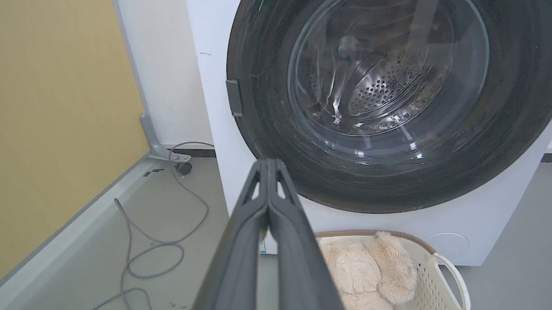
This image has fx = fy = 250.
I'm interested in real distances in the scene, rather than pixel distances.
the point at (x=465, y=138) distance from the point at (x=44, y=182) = 1.04 m
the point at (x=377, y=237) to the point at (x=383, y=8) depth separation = 0.13 m
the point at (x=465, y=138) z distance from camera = 0.42 m
